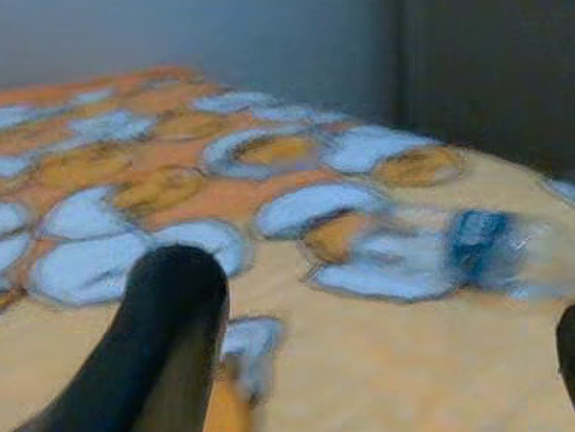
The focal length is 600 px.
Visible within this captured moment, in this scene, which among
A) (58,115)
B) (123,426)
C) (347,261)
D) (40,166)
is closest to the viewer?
(123,426)

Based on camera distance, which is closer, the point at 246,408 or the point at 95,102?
the point at 246,408

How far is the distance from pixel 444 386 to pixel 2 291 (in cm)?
38.1

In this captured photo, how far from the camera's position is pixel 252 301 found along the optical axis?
46.2 centimetres

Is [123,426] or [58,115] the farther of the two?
[58,115]

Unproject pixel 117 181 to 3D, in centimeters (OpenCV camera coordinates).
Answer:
(-20.3, -4.0, 74.2)

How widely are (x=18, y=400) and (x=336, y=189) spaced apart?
0.370m

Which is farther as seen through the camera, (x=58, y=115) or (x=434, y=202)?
(x=58, y=115)

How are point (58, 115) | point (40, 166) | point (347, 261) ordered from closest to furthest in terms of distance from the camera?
point (347, 261) → point (40, 166) → point (58, 115)

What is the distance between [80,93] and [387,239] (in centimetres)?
85.0

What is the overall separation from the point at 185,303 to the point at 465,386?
1.018 ft

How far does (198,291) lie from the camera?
0.301 ft

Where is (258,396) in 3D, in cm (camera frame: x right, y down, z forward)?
(-1.8, 11.2, 36.5)

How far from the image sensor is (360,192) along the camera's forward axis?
24.69 inches

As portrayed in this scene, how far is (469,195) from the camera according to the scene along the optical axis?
59.9 centimetres

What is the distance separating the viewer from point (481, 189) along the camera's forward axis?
1.997 feet

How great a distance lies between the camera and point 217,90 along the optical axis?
1126 mm

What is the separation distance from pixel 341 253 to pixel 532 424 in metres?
0.229

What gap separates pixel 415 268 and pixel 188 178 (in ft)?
1.125

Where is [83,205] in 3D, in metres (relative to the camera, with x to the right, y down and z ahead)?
(-0.224, -0.010, 0.685)

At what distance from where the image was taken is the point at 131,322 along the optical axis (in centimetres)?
8.2

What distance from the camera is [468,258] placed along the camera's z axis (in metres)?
0.434

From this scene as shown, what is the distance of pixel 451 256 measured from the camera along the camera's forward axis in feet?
1.450
